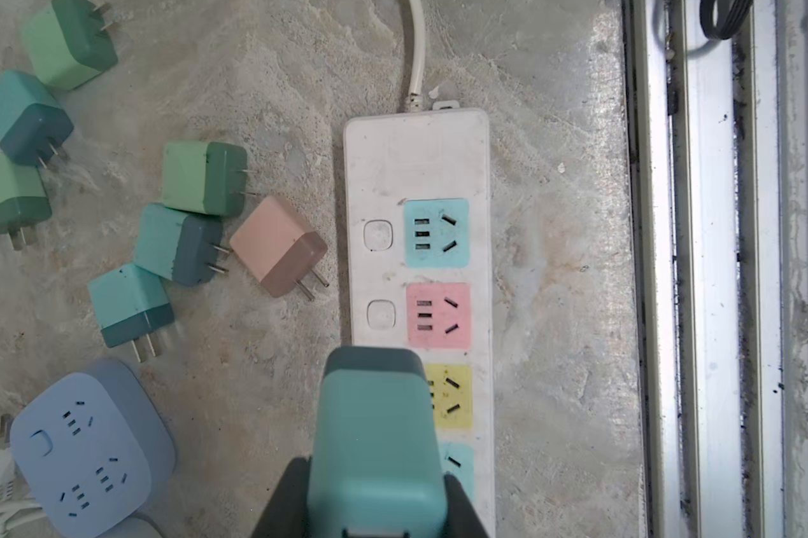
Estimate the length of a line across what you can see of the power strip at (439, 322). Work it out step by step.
Physical span ≈ 7.7 cm
Edge pixels: (351, 324), (491, 321)
Span in pixels = √((491 − 351)² + (324 − 321)²) = 140 px
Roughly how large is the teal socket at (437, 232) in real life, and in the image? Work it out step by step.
Physical span ≈ 3.4 cm
Edge pixels: (404, 234), (468, 232)
Span in pixels = √((468 − 404)² + (234 − 232)²) = 64 px
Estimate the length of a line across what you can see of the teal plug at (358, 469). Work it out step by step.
Physical span ≈ 2.4 cm
Edge pixels: (311, 469), (441, 469)
Span in pixels = 441 − 311 = 130 px
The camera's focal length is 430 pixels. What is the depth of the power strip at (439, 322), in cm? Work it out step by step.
Distance = focal length × physical span / span in pixels = 430 × 7.7 / 140 = 23.6 cm
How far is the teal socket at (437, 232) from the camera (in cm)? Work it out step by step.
Distance = focal length × physical span / span in pixels = 430 × 3.4 / 64 = 22.8 cm
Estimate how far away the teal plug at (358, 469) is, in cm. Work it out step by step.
Distance = focal length × physical span / span in pixels = 430 × 2.4 / 130 = 7.9 cm
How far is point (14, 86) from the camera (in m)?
0.286
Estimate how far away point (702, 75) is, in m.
0.223
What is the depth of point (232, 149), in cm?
26.2
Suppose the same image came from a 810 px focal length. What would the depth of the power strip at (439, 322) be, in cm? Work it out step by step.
Distance = focal length × physical span / span in pixels = 810 × 7.7 / 140 = 44.5 cm
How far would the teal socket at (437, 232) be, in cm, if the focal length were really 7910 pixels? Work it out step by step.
Distance = focal length × physical span / span in pixels = 7910 × 3.4 / 64 = 420.2 cm
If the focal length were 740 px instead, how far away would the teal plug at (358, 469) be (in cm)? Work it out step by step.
Distance = focal length × physical span / span in pixels = 740 × 2.4 / 130 = 13.7 cm
